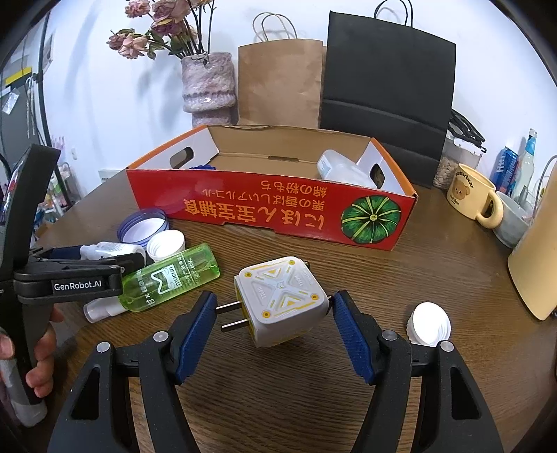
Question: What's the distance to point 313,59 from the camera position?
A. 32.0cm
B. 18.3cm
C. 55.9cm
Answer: A

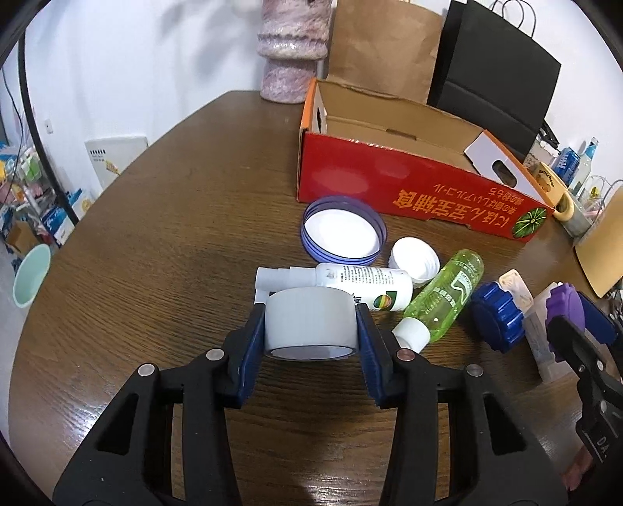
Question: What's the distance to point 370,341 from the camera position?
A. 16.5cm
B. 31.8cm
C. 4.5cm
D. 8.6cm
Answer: D

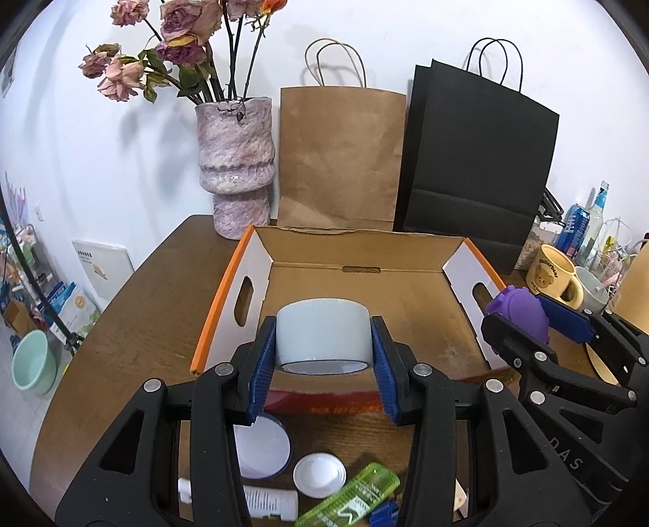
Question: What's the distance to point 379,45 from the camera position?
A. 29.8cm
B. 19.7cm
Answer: A

